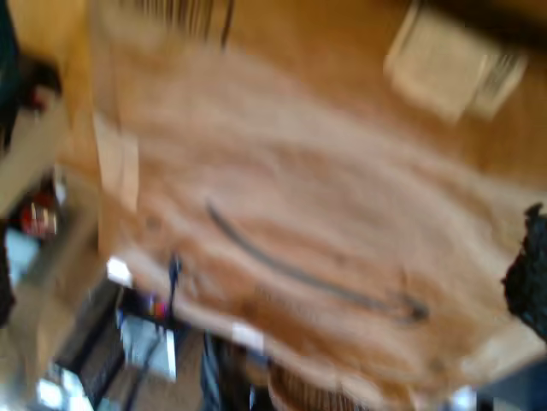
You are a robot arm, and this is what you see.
How far would I have to move to get from the mailer near (325, 197) to pixel (448, 222) in a straight line? Use metres.

0.10 m

Could you estimate how far pixel (266, 89) is from the camera? Use metres.

0.36 m

Which is further off, pixel (47, 324) or the mailer near (325, 197)?

Pixel (47, 324)

Identify whichever of pixel (382, 396) and pixel (448, 222) lies farther from the camera.

Pixel (382, 396)

Estimate the distance that separates pixel (266, 89) and pixel (322, 54). Use metres.

0.05 m

